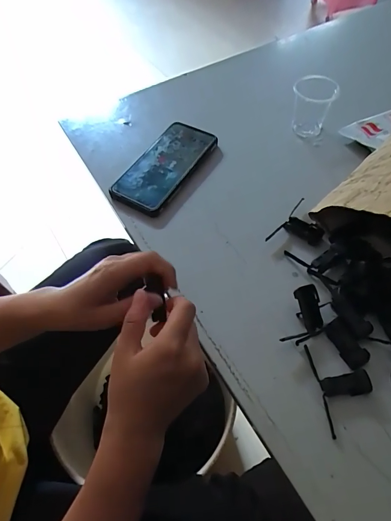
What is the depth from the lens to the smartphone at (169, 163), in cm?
46.8
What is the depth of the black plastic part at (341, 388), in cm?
32.1
